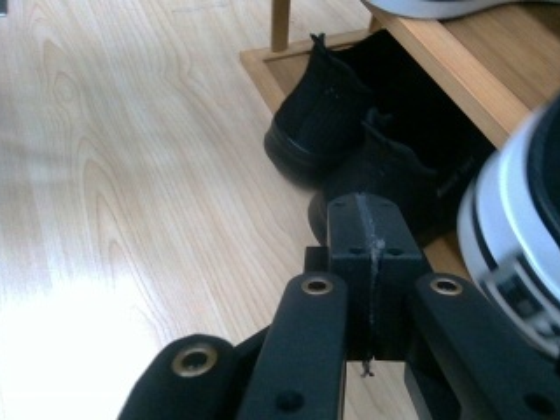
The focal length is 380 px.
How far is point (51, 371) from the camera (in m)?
0.249
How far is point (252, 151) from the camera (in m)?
0.372
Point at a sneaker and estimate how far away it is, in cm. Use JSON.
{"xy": [315, 133], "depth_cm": 30.1}
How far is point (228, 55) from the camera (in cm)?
44.3
